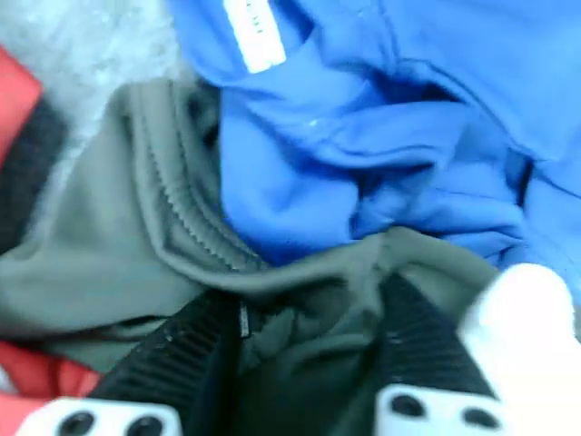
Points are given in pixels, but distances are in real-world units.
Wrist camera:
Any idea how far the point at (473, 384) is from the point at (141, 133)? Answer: 0.096 m
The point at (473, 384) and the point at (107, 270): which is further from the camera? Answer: the point at (107, 270)
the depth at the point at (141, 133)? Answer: 0.109 m
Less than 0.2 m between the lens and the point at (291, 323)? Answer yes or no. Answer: yes
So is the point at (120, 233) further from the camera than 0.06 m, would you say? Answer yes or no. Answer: yes
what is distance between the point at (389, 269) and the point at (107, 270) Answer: 0.077 m
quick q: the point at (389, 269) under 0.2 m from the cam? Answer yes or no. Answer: yes
